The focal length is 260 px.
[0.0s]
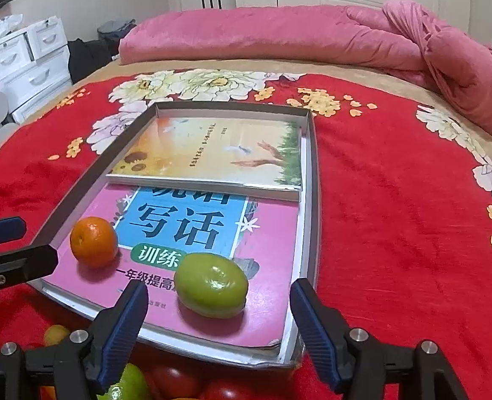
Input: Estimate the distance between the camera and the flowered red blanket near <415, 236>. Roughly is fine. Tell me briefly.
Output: 20 cm.
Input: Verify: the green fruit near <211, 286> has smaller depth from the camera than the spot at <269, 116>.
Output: yes
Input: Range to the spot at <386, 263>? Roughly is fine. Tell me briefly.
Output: Approximately 19 cm.
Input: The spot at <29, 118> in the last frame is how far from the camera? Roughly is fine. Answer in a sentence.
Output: That's 49 cm.
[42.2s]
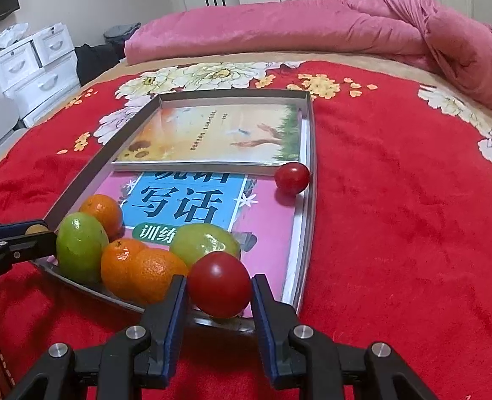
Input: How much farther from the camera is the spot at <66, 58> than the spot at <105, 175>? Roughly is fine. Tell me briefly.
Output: About 85 cm.
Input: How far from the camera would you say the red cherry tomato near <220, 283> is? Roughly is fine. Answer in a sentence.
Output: The camera is 11 cm from the red cherry tomato near <220, 283>.
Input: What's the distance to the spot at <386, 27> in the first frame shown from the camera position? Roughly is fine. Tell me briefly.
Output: Around 69 cm.
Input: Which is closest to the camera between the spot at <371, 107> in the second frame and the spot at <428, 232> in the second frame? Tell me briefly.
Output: The spot at <428, 232> in the second frame, it seems.
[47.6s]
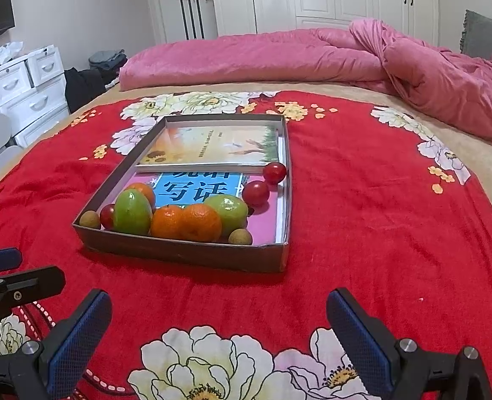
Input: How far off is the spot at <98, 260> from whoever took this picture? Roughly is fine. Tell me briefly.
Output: About 24 cm from the camera.
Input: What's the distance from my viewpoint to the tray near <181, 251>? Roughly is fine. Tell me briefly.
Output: 22 cm from the camera.
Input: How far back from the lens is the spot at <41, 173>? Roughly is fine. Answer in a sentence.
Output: It's about 38 cm away.
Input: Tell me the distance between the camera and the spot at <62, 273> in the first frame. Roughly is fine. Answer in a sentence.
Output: I'd say 18 cm.
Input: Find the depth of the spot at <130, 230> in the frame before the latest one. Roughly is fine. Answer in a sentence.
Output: The depth is 21 cm.
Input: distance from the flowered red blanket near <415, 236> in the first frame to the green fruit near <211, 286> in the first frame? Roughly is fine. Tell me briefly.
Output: Roughly 19 cm in a straight line.
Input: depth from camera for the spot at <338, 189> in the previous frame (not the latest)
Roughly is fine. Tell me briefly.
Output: Depth: 22 cm.
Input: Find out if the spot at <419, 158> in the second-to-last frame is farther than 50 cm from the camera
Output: no
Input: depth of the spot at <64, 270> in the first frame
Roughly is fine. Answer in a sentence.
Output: I'd estimate 18 cm.
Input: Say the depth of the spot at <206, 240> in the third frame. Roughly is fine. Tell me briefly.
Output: Estimated at 22 cm.
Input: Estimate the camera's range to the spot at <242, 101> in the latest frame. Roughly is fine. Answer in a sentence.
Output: It's roughly 56 cm from the lens.
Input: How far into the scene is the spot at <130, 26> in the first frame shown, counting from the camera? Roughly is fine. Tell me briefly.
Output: Roughly 170 cm.
